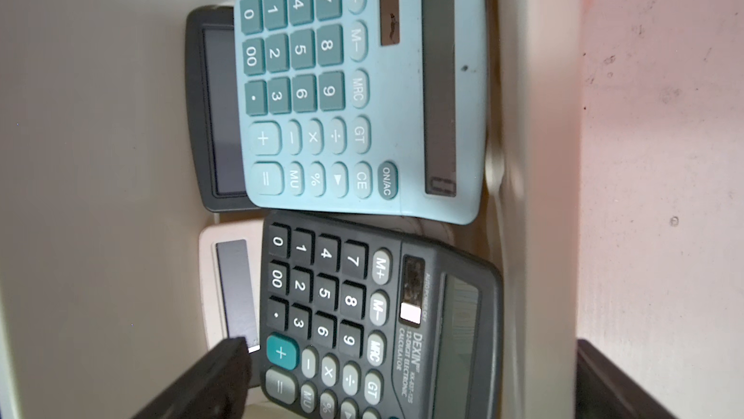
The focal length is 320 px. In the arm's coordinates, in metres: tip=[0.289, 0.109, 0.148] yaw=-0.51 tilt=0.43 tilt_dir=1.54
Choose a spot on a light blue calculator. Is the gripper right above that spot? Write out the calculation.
Light blue calculator: at (358, 77)
Spot straight below the gripper: (437, 279)
Offset right in the picture ≈ -0.040 m
Offset up in the picture ≈ 0.090 m
Picture right, in the arm's axes = (cos(yaw), sin(yaw)) = (cos(-0.51), sin(-0.51)) = (0.873, -0.488)
Picture up, in the arm's axes = (-sin(yaw), cos(yaw)) = (0.488, 0.873)
Move = offset right × picture right + offset up × picture up = -0.040 × (0.873, -0.488) + 0.090 × (0.488, 0.873) = (0.009, 0.098) m
Target = tip + move = (0.289, 0.109) + (0.009, 0.098) = (0.298, 0.207) m
Distance to move = √(0.009² + 0.098²) = 0.098 m
Lined up (within 0.02 m)? 0.098 ≥ 0.02, so no
